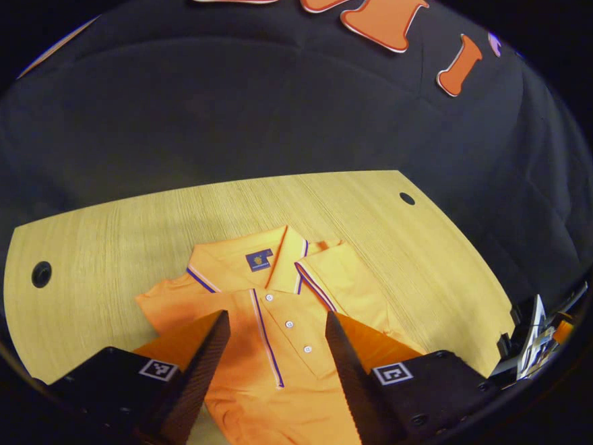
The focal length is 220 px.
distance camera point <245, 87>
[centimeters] 26.1 centimeters.
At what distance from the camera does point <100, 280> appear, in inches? 8.0 inches.
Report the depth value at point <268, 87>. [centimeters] 27.5 centimeters.
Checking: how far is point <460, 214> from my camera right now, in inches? 23.9 inches.
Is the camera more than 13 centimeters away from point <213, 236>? Yep.
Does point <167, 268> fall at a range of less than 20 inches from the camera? Yep.
